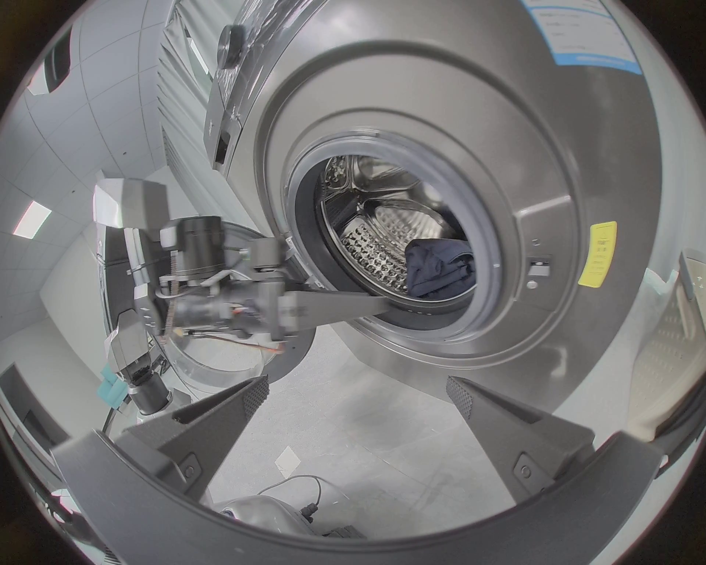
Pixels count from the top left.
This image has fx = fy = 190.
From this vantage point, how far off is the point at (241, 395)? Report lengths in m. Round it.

Roughly 0.07 m from the viewpoint.

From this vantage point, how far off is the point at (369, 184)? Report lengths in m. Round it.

Roughly 0.51 m from the viewpoint.

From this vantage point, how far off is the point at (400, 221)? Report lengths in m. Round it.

Roughly 0.53 m from the viewpoint.

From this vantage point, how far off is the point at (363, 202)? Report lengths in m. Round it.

Roughly 0.57 m from the viewpoint.

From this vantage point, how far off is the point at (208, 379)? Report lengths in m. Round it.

Roughly 0.37 m from the viewpoint.

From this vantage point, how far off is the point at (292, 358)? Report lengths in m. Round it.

Roughly 0.46 m from the viewpoint.

